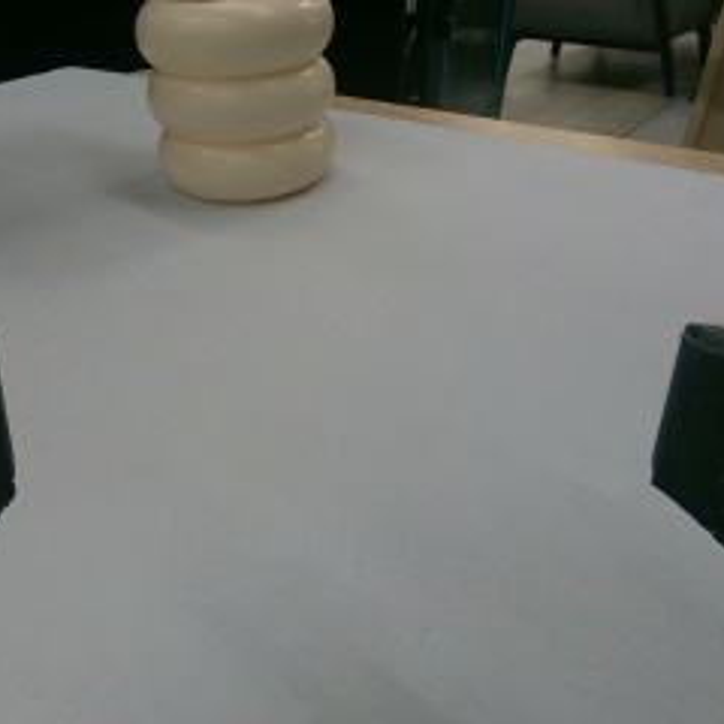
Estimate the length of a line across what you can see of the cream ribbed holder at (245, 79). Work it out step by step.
Actual size ≈ 9.5 cm
Edges: (149, 101), (330, 101)
Apparent size = 330 − 149 = 181 px
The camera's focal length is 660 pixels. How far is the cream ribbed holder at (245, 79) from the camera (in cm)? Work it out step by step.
Distance = focal length × actual size ÷ apparent size = 660 × 9.5 ÷ 181 = 34.6 cm
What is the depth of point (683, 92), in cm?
293.0
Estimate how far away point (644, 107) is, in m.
2.780
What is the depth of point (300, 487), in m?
0.188
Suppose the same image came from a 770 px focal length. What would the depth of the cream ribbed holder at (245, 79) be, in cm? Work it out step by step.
Distance = focal length × actual size ÷ apparent size = 770 × 9.5 ÷ 181 = 40.4 cm
